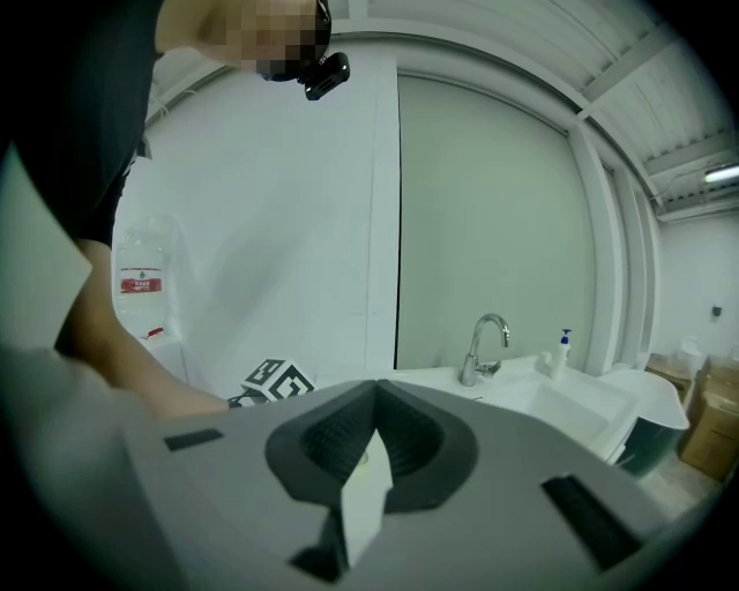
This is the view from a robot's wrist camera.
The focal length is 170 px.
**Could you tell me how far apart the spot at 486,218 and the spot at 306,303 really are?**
0.890 meters

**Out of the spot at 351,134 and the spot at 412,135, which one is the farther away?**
The spot at 412,135

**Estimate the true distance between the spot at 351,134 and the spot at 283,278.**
0.620 meters

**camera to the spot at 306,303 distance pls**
0.570 meters

